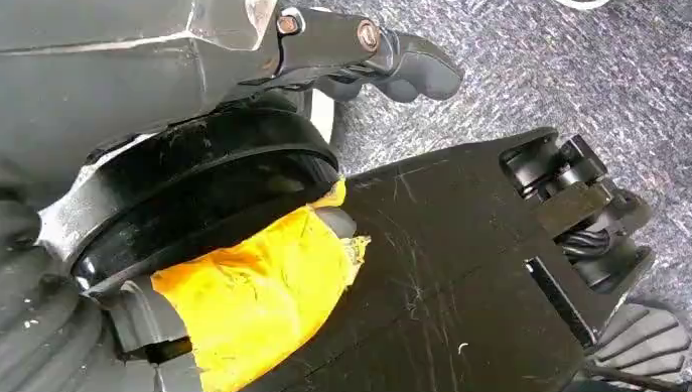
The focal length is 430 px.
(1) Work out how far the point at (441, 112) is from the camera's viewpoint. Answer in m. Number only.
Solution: 0.322
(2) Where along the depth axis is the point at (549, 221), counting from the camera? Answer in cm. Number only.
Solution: 12.5
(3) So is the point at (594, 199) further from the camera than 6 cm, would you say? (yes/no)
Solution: Yes.
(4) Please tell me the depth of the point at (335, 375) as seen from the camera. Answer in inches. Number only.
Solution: 3.5
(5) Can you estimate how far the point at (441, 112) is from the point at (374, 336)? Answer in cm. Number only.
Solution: 25.4
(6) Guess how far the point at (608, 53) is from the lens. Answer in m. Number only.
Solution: 0.267
